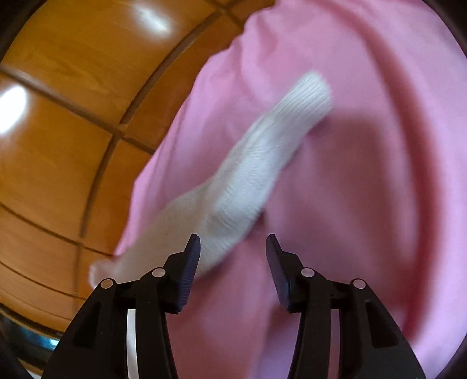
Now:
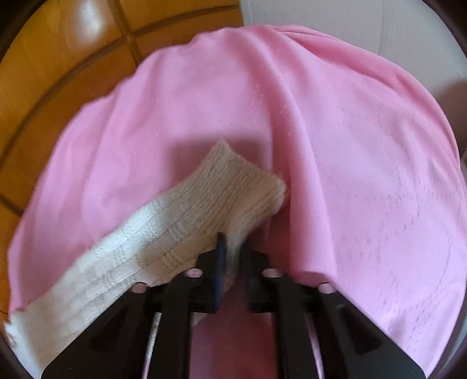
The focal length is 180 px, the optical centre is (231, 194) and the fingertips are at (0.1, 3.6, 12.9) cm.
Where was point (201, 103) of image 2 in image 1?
[307, 32]
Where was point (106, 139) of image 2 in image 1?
[244, 65]
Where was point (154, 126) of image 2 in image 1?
[280, 49]
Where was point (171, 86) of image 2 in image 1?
[282, 30]
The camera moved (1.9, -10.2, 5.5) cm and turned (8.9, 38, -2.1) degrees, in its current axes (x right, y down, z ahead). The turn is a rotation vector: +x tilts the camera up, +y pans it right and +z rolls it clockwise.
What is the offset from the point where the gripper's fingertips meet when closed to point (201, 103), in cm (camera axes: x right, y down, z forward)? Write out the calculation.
Same point in image 1: (307, 32)
Lens distortion: too large to triangulate
Depth ~ 17.3 cm
Right of the camera ~ -3.2 cm
Down from the camera ~ -9.8 cm
From the fingertips = (right, down, depth) - fingertips = (-3.2, -9.8, 17.3) - (0.1, 3.6, 12.9) = (-3.3, -13.4, 4.4) cm
Between the fingers? no
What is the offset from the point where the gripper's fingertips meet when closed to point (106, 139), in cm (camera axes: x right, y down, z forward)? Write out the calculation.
Same point in image 1: (244, 65)
Lens distortion: too large to triangulate
Depth ~ 17.0 cm
Right of the camera ~ -15.0 cm
Down from the camera ~ -6.7 cm
From the fingertips = (right, down, depth) - fingertips = (-15.0, -6.7, 17.0) - (0.1, 3.6, 12.9) = (-15.1, -10.3, 4.1) cm
Between the fingers? no
